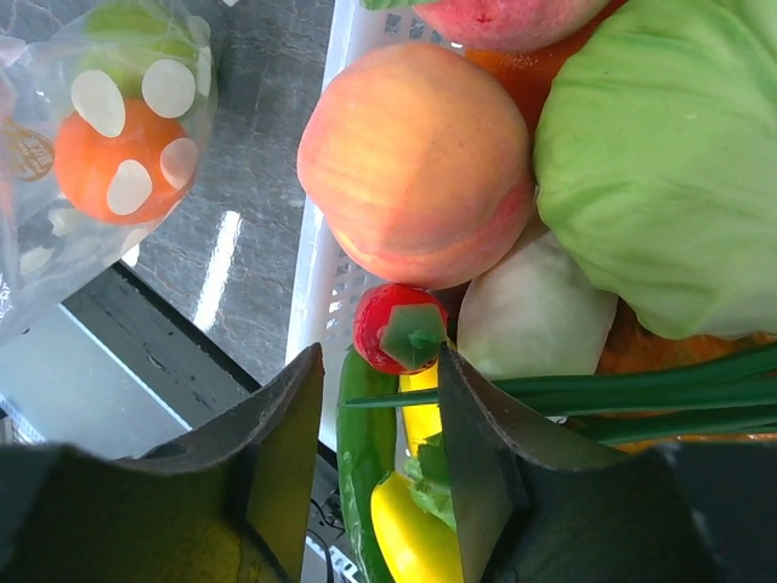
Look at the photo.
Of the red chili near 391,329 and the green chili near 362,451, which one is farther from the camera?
The green chili.

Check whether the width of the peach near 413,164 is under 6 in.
Yes.

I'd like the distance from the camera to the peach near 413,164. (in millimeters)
~130 mm.

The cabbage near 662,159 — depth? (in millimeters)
~102 mm.

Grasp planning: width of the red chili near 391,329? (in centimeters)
~3.0 cm.

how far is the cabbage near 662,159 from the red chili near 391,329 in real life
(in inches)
~3.3 in.

